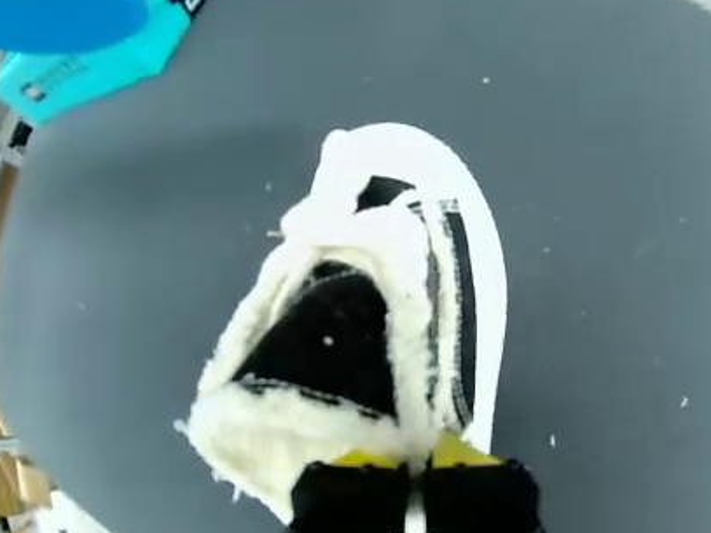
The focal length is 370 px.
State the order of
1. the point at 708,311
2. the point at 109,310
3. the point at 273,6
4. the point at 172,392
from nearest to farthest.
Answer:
the point at 708,311 < the point at 172,392 < the point at 109,310 < the point at 273,6

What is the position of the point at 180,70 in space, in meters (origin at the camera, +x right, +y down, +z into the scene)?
(-0.192, -0.205, 0.317)

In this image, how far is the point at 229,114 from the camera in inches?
10.96

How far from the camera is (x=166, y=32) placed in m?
0.309

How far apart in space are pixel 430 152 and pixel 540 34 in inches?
6.15

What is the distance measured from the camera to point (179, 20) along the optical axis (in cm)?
31.9

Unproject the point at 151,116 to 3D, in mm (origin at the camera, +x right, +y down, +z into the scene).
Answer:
(-214, -153, 311)

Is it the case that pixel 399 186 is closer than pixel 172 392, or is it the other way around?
pixel 399 186

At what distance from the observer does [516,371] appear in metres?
0.187

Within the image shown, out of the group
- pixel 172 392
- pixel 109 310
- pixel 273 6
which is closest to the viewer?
pixel 172 392

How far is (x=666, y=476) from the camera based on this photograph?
14.2 cm

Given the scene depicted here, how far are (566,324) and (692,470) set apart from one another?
15.2cm

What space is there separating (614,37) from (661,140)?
0.113 meters

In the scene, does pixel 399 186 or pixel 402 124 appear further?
pixel 402 124

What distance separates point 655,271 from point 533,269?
3.44 inches

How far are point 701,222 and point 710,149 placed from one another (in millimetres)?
74

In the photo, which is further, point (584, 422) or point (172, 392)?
point (172, 392)

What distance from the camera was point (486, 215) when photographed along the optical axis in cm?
20.8

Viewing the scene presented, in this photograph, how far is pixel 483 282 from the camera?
20.0cm

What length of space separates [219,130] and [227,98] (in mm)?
33

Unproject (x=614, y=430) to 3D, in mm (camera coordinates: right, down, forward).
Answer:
(152, 98, 162)

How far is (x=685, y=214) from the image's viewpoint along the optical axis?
175 millimetres

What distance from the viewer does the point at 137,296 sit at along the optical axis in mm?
265
